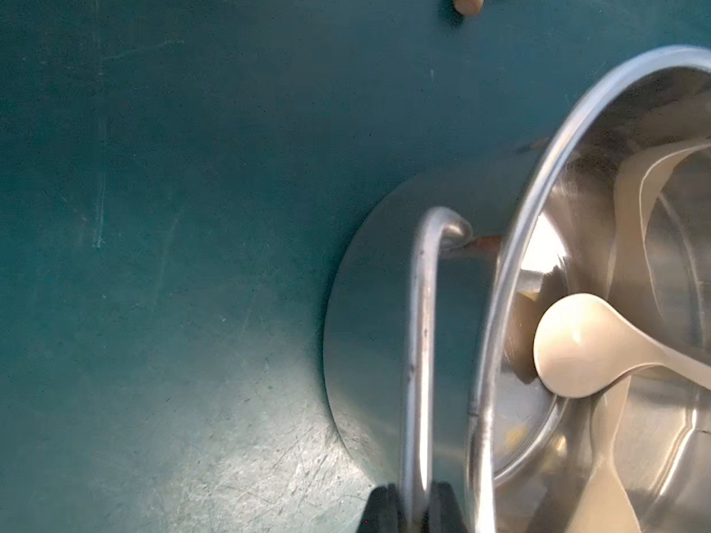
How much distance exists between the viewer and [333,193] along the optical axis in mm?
255

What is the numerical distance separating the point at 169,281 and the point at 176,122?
8.0 centimetres

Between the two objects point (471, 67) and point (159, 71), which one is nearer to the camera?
point (159, 71)

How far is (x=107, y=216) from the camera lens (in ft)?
0.710

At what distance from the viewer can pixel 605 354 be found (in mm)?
267

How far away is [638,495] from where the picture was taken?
0.808 ft

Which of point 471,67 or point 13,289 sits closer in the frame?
point 13,289

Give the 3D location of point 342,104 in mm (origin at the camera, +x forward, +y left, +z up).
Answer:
(253, 6, 98)

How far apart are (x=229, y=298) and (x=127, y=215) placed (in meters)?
0.063

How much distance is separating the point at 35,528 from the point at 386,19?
0.326m

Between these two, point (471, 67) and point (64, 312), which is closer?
point (64, 312)

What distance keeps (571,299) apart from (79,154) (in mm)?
312

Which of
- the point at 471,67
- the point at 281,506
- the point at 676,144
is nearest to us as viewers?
the point at 676,144

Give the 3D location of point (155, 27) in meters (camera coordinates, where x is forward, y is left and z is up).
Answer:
(0.217, 0.101, 0.116)

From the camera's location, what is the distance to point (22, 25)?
20.0cm

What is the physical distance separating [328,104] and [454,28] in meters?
0.119

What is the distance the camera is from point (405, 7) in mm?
263

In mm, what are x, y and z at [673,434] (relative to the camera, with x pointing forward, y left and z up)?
(243, -224, -111)

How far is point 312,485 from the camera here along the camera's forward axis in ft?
0.865

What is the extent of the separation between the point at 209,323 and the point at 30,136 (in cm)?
11.4

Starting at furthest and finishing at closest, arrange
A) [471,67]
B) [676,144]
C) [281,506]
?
[471,67] → [281,506] → [676,144]

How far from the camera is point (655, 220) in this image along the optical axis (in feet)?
0.747

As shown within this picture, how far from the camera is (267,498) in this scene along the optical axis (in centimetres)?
25.4
